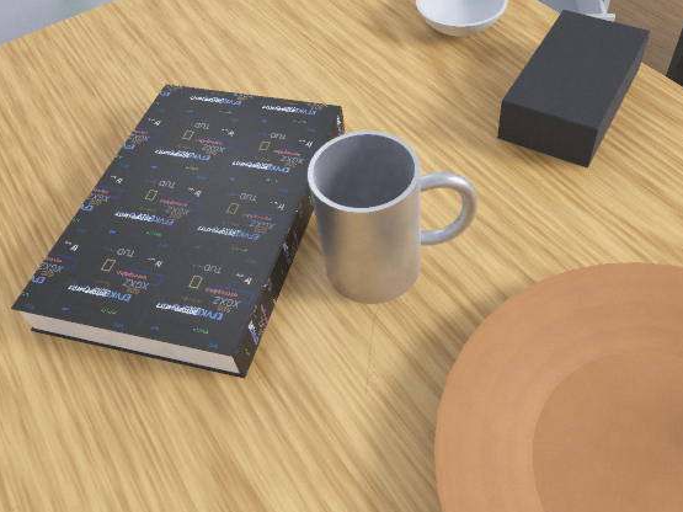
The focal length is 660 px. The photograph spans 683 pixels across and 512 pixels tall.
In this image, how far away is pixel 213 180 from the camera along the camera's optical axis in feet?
1.577

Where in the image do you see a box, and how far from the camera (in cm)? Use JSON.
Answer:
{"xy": [572, 88], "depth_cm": 48.7}

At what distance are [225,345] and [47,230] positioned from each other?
0.199 metres

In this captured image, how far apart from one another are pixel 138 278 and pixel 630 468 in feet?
1.024

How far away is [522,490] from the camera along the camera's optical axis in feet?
1.154

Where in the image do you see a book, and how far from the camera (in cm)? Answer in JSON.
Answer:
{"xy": [187, 230], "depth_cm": 45.4}

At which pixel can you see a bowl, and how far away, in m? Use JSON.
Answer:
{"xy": [462, 4], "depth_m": 0.624}

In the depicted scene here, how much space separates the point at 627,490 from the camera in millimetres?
348

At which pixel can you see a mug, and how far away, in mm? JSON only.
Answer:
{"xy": [383, 234], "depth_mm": 381}

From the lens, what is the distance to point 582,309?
40.4 cm

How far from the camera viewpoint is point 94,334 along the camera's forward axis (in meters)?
0.431

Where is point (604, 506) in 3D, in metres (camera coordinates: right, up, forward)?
(0.137, -0.130, 0.345)

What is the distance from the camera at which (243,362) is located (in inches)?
16.00

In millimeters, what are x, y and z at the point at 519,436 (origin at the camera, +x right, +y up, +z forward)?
(99, -100, 369)

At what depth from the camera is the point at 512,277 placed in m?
0.439

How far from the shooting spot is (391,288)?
0.428m

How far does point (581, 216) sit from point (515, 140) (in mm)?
84
